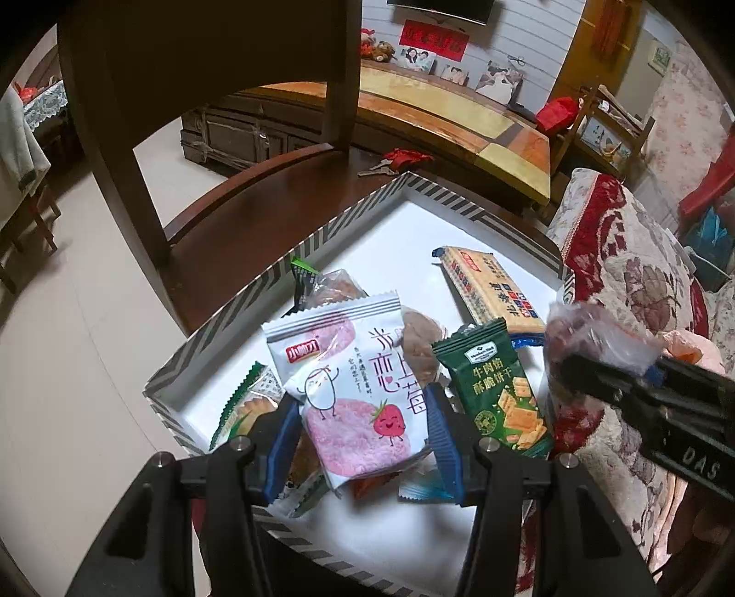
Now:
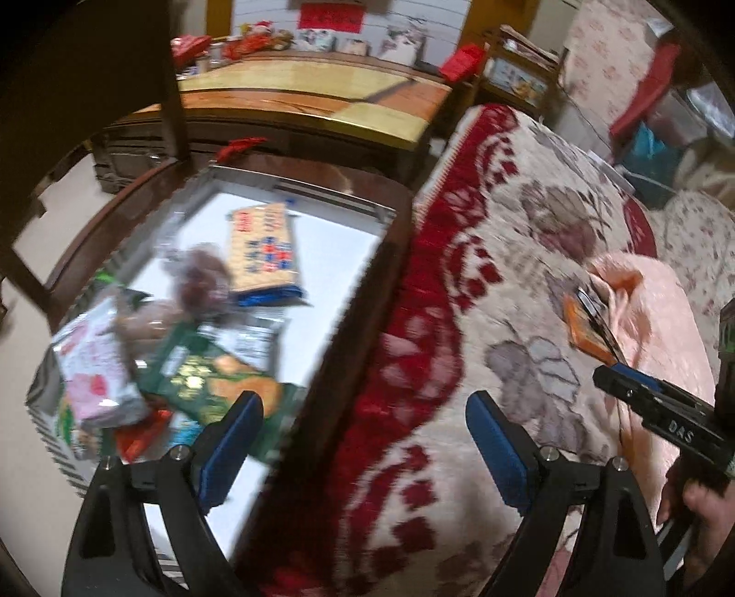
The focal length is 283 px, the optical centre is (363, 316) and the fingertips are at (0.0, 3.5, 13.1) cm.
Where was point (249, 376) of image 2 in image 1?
[528, 408]
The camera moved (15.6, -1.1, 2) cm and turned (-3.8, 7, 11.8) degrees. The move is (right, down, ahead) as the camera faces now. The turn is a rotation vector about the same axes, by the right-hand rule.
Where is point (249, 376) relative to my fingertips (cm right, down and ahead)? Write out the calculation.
In image 1: (528, 408)
Lens distortion: too large to triangulate
Estimated depth ≈ 15.4 cm
Right of the camera ≈ -6.7 cm
Down from the camera ≈ 3.5 cm
Offset = (right, down, depth) − fingertips = (-6.7, 3.5, 15.4) − (0.0, 3.5, 13.1) = (-6.7, 0.0, 2.3) cm
Would closing now pinch that exact spot? no
